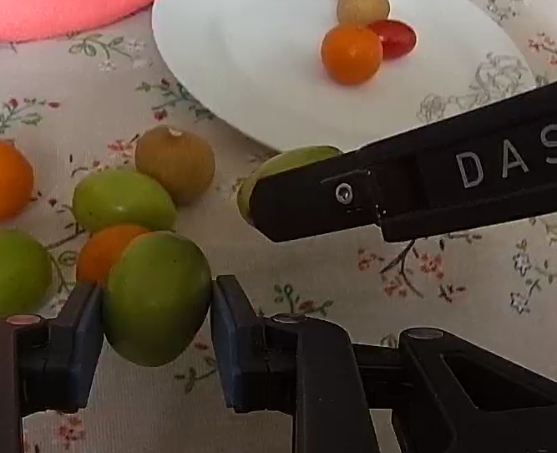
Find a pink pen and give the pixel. Not found
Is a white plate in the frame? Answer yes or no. Yes
